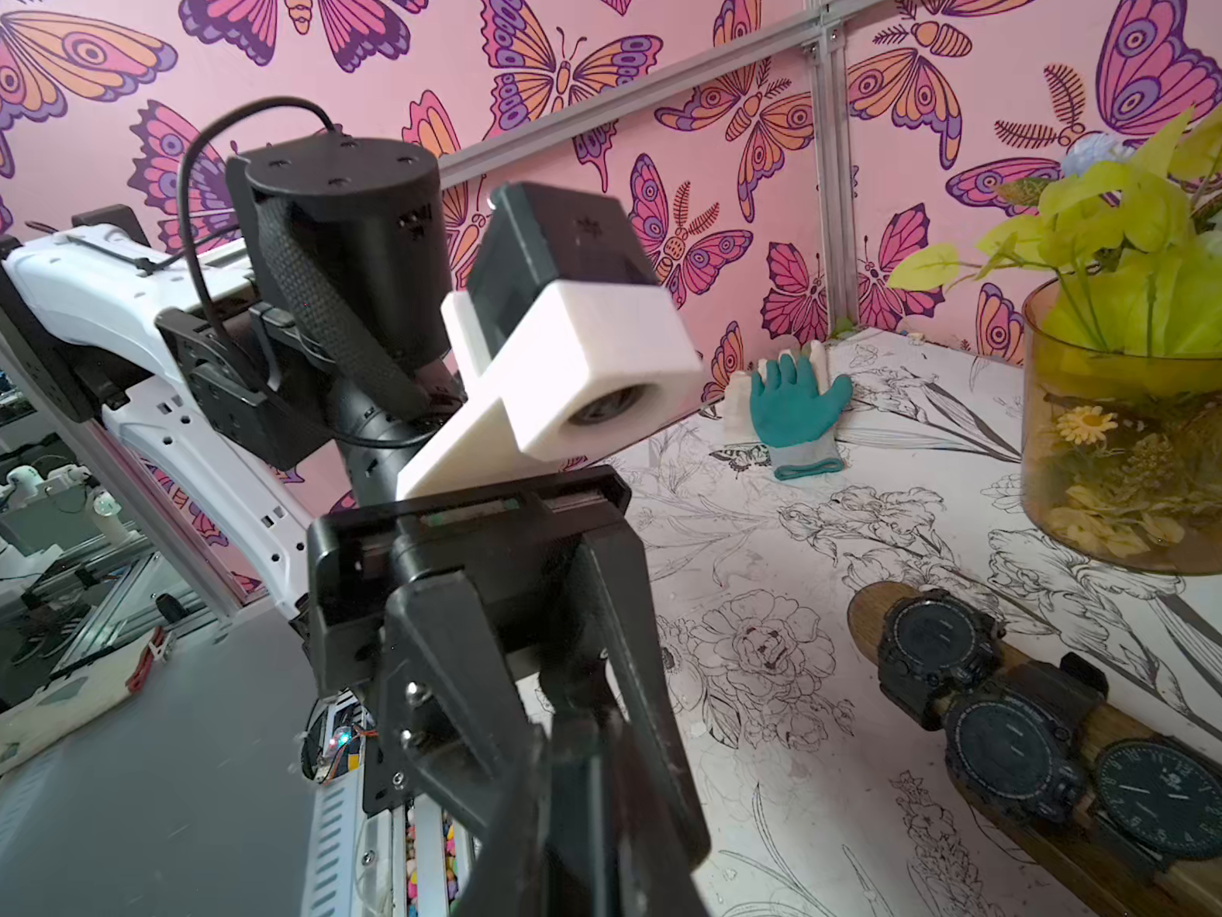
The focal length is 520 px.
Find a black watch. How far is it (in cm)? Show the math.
Position in the image: (938, 645)
Opposite edges: (888, 697), (972, 608)
Span in the image = √((972 − 888)² + (697 − 608)²) = 122 px
Actual span ≈ 6.5 cm
Depth = focal length × actual span ÷ span in the image = 520 × 6.5 ÷ 122 = 27.7 cm
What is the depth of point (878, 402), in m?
0.636
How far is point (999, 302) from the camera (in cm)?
63.1
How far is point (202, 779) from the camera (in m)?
0.509
